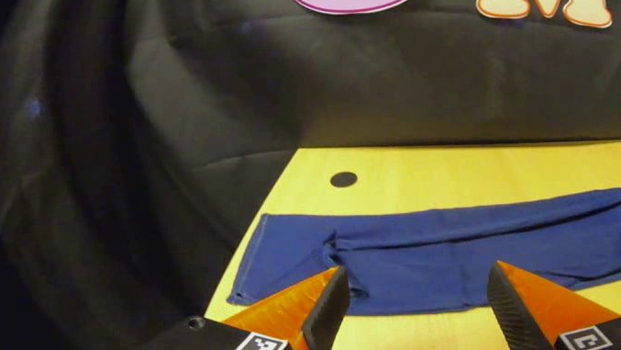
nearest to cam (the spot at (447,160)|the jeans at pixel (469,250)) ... the jeans at pixel (469,250)
